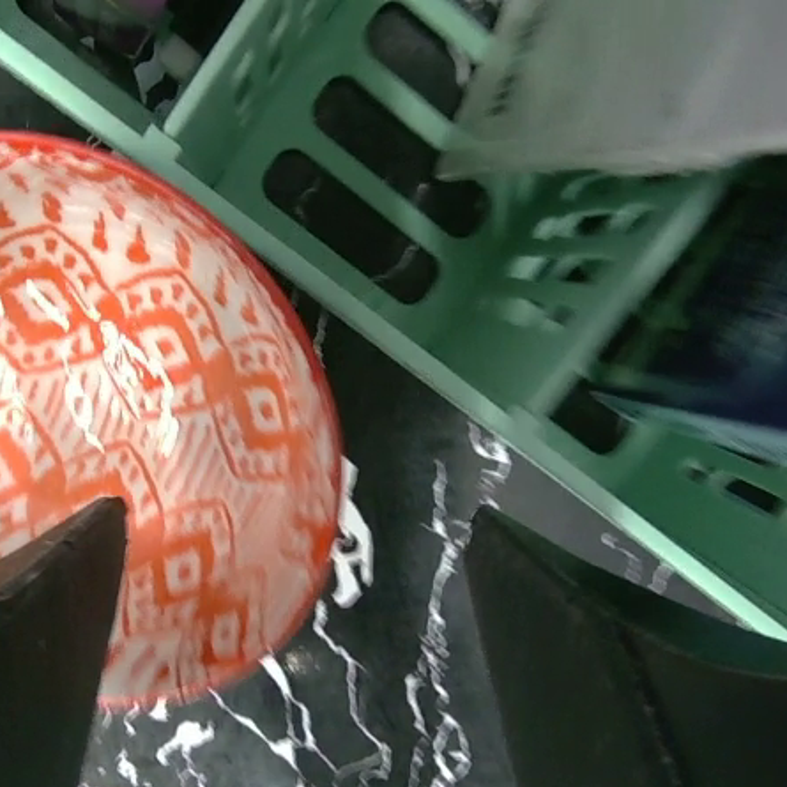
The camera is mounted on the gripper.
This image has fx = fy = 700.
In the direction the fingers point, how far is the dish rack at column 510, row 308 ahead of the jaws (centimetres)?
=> 4.9 centimetres
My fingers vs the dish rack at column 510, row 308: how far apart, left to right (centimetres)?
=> right by 5.3 centimetres
